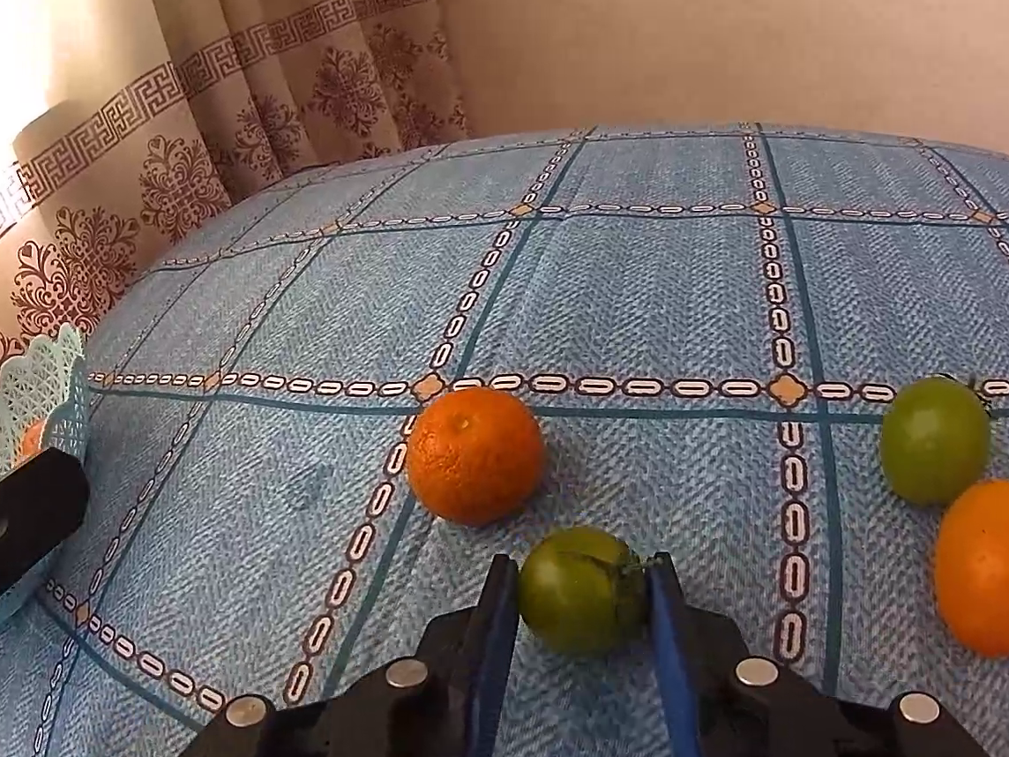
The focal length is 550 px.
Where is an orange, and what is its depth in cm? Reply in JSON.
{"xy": [476, 455], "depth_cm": 13.7}
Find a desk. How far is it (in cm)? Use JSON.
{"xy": [674, 288], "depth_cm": 20.7}
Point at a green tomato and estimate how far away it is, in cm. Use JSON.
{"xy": [579, 600], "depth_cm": 10.8}
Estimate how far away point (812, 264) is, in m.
0.205
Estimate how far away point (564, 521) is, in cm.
15.2
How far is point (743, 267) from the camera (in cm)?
21.0
